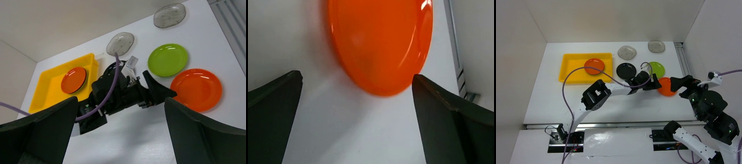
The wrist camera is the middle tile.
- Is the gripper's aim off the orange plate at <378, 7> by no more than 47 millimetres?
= Yes.
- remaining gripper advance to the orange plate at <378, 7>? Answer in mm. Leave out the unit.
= 82
